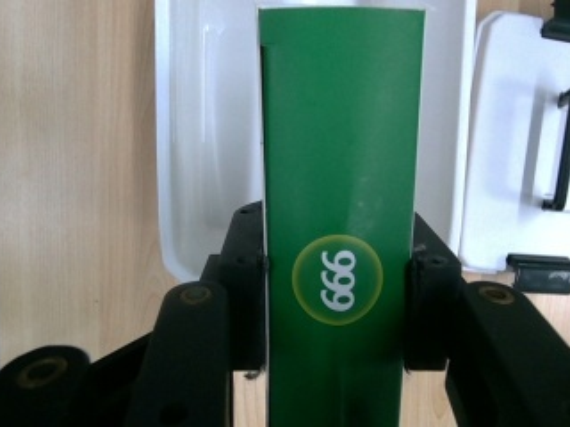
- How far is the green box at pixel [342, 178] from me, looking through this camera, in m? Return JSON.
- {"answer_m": 0.074}
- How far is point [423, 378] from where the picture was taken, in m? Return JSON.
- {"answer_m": 0.390}
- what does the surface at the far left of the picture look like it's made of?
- it looks like light-coloured wood.
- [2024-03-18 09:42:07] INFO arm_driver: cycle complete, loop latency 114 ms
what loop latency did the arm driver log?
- the arm driver logged a loop latency of 114 ms.
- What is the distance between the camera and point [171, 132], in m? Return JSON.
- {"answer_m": 0.214}
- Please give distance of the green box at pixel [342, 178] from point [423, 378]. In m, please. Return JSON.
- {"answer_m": 0.383}
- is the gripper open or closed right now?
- closed around something
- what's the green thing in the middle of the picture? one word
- box
